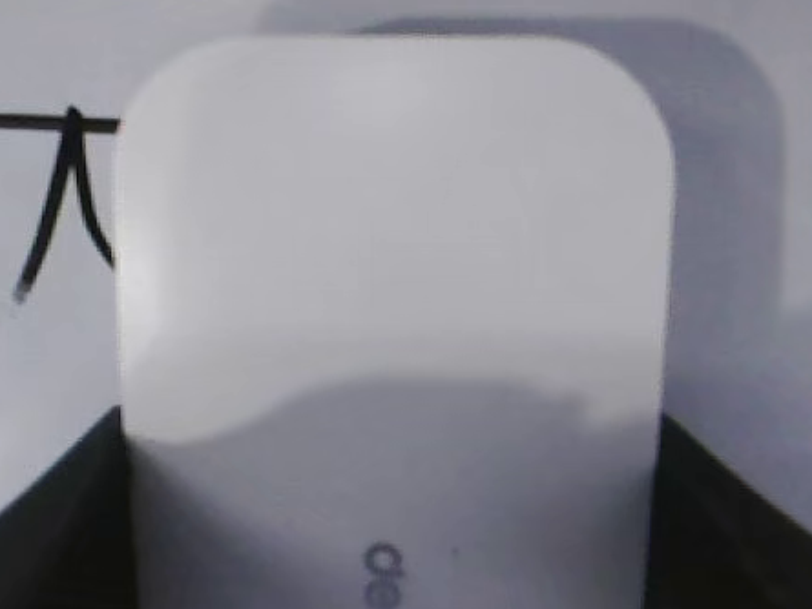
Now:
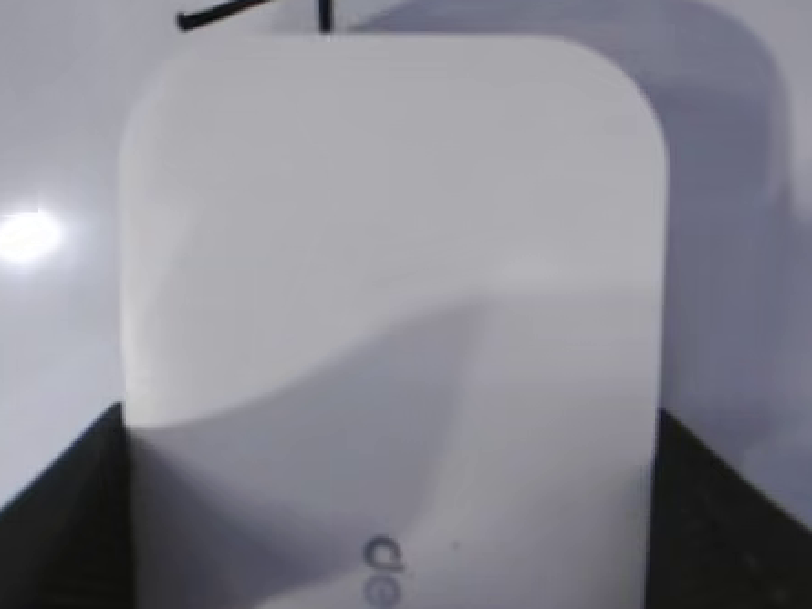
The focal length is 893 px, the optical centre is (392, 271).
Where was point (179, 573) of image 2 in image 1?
moved
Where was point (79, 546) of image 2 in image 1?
on the gripper
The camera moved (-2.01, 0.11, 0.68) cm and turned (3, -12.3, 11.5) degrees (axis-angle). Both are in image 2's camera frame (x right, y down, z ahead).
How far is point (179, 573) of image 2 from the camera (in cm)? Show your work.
In image 1: it moved, so can't triangulate
Estimated depth ≈ 10.5 cm
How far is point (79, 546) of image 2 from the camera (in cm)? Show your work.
In image 1: it moves with the camera, so can't triangulate
Estimated depth ≈ 8.8 cm
